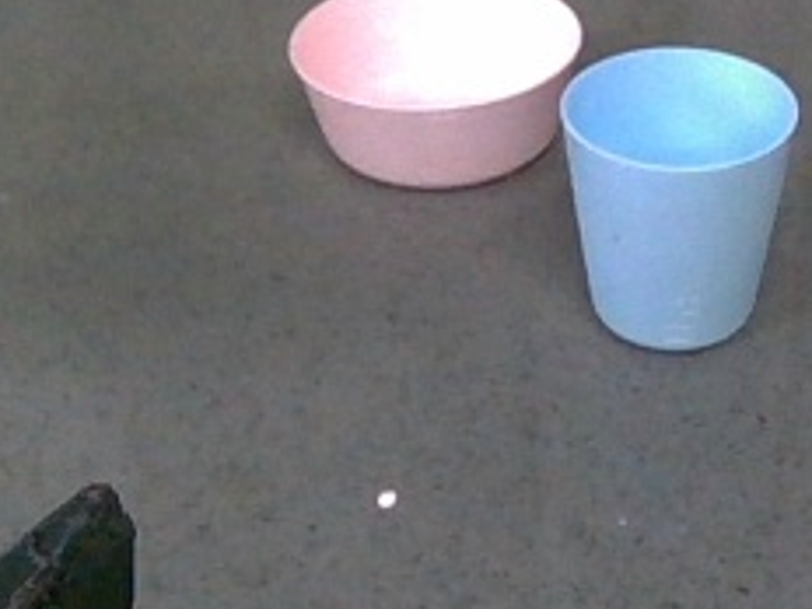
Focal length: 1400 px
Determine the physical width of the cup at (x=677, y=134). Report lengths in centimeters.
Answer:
6.5 cm
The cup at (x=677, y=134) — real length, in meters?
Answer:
0.105 m
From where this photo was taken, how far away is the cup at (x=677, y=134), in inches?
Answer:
19.6 in
